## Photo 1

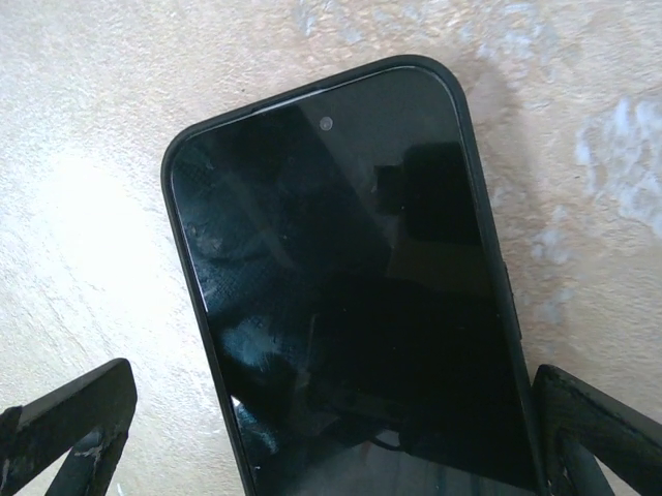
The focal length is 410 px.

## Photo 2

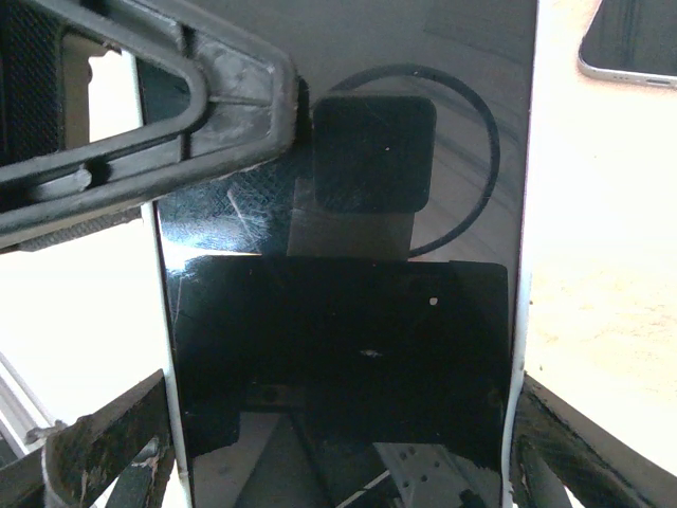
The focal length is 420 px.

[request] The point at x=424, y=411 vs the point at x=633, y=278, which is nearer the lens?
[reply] The point at x=424, y=411.
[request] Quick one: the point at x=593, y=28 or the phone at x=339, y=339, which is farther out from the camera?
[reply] The point at x=593, y=28.
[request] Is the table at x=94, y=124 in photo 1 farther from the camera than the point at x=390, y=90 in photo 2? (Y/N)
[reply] Y.
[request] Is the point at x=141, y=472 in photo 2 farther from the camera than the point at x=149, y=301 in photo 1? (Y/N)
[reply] N.
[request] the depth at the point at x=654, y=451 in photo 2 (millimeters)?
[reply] ~154 millimetres.
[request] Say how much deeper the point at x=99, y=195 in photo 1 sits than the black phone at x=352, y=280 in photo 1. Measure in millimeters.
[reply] ~25 millimetres.
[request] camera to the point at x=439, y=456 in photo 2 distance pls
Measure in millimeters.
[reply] ~85 millimetres.
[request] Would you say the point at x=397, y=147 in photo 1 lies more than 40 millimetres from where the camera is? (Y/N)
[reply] Y.
